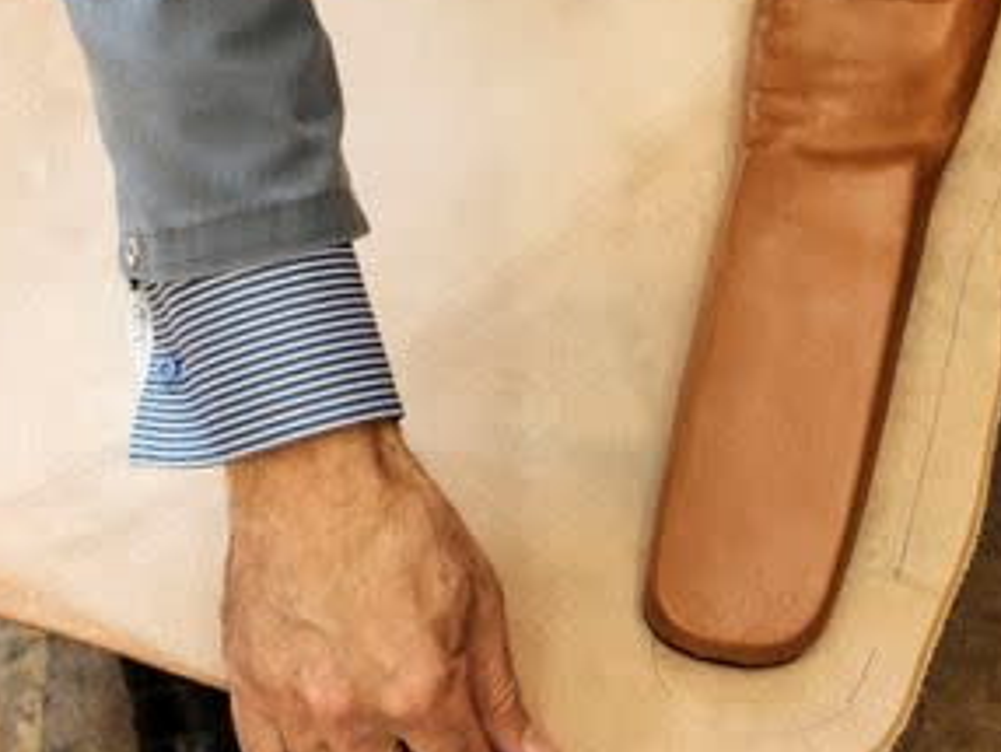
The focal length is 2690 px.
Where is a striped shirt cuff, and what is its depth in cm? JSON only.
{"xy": [260, 358], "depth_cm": 108.5}
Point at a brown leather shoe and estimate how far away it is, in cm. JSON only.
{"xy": [838, 138], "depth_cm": 118.3}
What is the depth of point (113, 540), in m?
1.144
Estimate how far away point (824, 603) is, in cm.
111.3
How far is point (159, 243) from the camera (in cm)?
110.5
